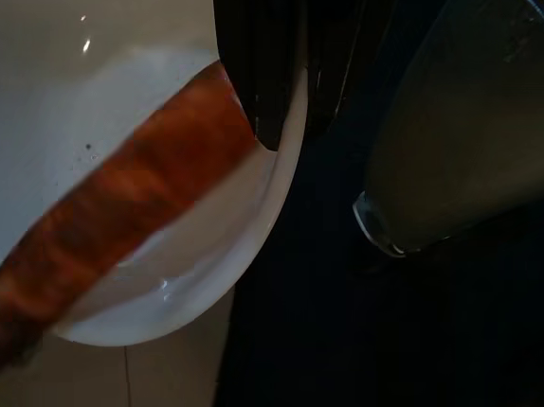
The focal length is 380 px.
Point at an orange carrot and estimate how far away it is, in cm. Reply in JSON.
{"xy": [131, 204], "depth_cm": 12.0}
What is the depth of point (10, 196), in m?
0.15
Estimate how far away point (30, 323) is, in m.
0.12
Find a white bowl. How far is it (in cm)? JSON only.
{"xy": [94, 80], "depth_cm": 16.3}
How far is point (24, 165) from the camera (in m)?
0.16
